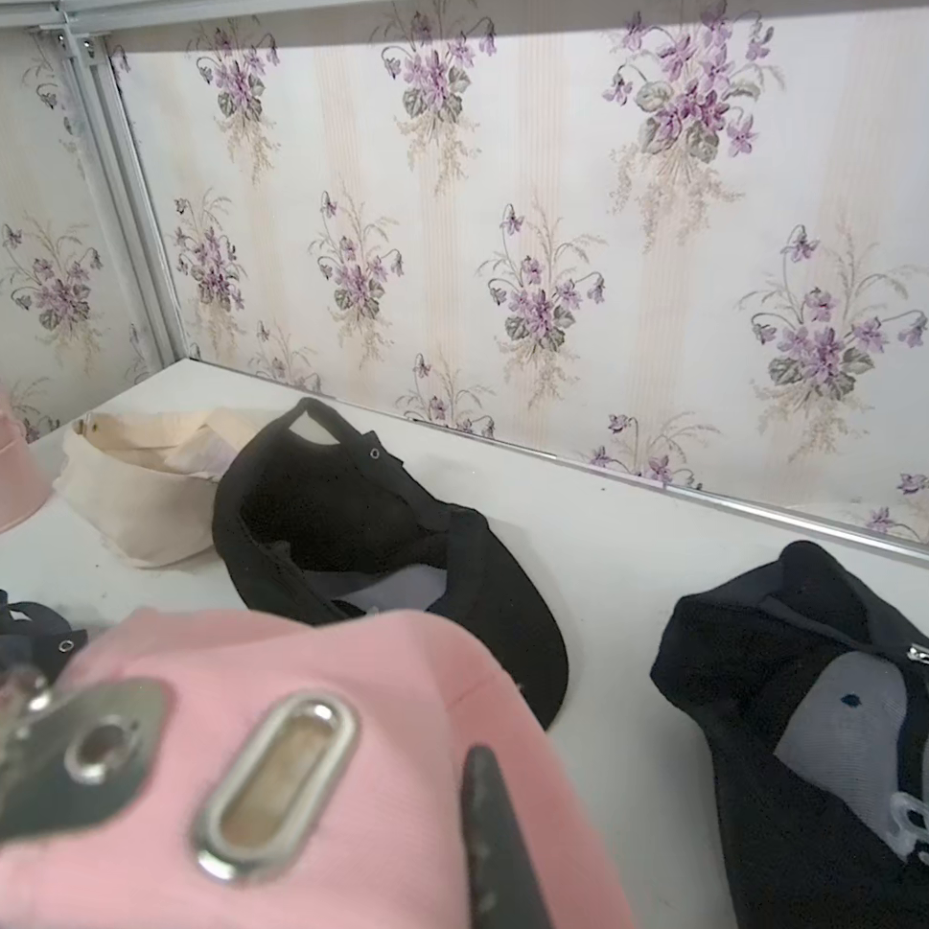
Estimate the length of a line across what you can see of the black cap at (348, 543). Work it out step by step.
Real size ~ 24.5 cm
Endpoints: (228, 470), (567, 676)
Size in the image = sqrt((567 - 228)**2 + (676 - 470)**2) = 397 px
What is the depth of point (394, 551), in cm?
49.1
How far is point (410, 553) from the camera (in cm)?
49.3
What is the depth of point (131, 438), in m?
0.622
